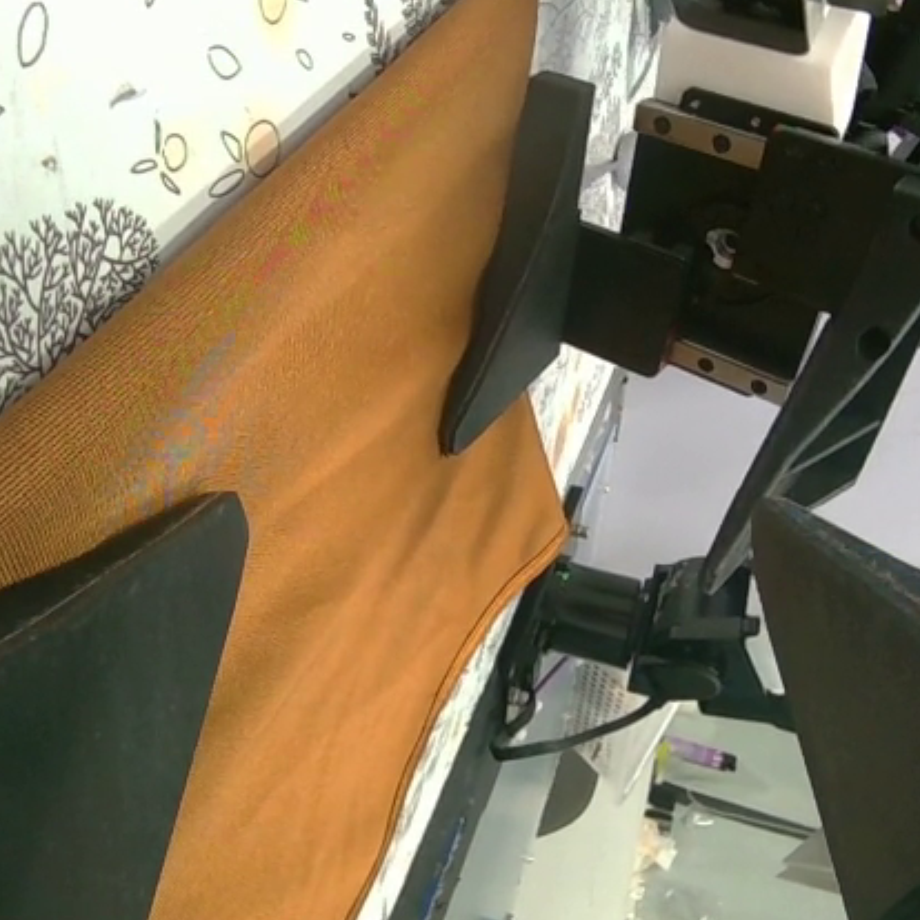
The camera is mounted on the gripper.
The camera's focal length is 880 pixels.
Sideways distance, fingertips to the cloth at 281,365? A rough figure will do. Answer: left 4cm
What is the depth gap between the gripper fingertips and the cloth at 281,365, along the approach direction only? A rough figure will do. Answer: roughly 3cm
